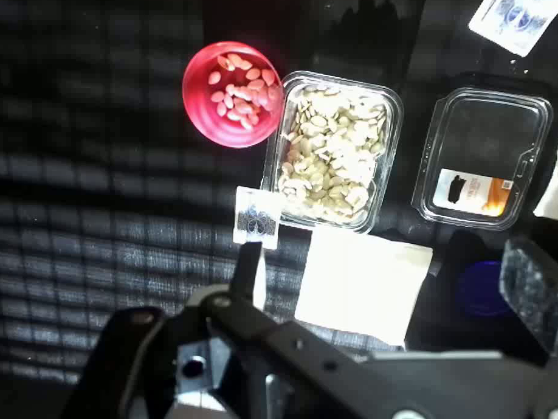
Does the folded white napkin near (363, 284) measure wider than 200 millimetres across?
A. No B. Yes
A.
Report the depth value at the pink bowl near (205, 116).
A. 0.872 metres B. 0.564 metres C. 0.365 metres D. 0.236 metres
B.
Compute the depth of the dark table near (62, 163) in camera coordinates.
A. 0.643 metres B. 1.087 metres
A.
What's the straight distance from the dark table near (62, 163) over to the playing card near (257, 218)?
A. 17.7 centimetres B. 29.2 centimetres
B.
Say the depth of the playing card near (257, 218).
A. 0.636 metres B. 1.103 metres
A.
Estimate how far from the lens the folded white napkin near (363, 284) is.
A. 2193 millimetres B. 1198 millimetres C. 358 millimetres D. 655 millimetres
D.
